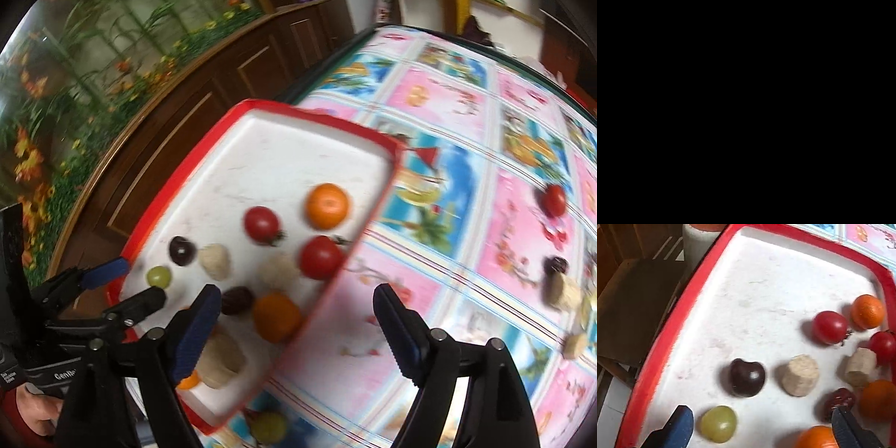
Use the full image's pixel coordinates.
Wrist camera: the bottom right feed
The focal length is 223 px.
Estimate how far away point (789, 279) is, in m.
0.231
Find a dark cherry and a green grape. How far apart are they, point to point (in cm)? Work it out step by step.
Dark cherry: at (747, 377), depth ≈ 15.4 cm
Green grape: at (719, 424), depth ≈ 13.8 cm
Gap across the image ≈ 3.5 cm
Depth gap = 15.4 − 13.8 = 1.6 cm
Total distance = √(gap across the image² + depth gap²) = √(3.5² + 1.6²) = 3.8 cm
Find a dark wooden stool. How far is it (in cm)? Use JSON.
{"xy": [628, 311], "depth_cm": 54.1}
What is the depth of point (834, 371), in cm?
19.1
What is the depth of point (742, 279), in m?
0.221
